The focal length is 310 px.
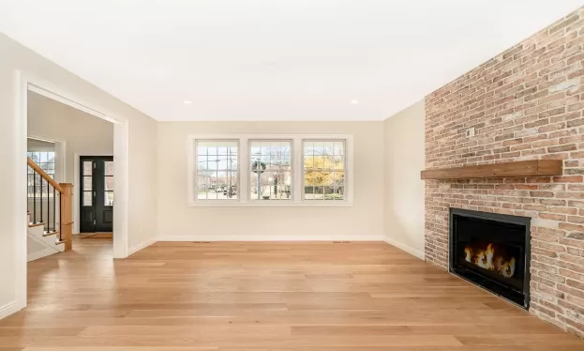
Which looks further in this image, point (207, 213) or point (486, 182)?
point (207, 213)

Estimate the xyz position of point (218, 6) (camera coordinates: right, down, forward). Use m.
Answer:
(-0.57, -1.29, 2.34)

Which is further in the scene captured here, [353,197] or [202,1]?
[353,197]

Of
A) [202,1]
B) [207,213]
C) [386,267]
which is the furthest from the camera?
[207,213]

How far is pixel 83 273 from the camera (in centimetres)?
390

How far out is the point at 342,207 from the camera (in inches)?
253

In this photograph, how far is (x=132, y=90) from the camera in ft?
13.9

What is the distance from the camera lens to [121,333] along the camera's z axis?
232 centimetres

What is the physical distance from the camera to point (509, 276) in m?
3.34

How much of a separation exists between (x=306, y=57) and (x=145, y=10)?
5.31 feet

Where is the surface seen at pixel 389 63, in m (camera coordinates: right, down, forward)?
(1.07, -1.24, 3.54)

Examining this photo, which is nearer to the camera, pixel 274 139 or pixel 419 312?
pixel 419 312

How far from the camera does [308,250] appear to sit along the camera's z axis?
5.51 meters

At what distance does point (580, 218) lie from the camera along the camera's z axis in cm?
252

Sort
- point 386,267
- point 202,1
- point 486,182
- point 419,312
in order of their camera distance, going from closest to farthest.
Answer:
point 202,1 < point 419,312 < point 486,182 < point 386,267

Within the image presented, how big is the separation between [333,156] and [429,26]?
3.91 meters

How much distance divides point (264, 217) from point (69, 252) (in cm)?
362

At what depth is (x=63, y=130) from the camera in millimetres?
6995

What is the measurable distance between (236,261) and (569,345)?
3681 millimetres

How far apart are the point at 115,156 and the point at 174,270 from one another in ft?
7.12

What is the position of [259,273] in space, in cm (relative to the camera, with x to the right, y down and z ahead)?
(-45, 132, 404)

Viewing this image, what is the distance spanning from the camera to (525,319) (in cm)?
284

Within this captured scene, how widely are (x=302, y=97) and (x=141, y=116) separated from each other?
2.99 meters
